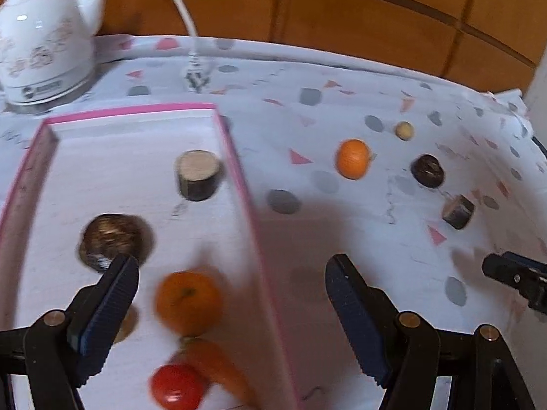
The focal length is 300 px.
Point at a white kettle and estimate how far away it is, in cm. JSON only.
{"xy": [45, 27], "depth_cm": 28.3}
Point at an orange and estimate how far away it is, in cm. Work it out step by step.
Pixel: (352, 161)
Opposite edges: (349, 179), (357, 139)
Size in the image = √((357 - 349)² + (179 - 139)²) = 41 px
Actual size ≈ 4.1 cm
Depth = focal length × actual size / size in the image = 300 × 4.1 / 41 = 30.0 cm
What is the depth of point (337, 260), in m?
0.10
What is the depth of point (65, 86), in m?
0.35
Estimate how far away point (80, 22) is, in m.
0.32
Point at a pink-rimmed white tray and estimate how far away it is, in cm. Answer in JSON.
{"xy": [86, 165], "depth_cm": 27.0}
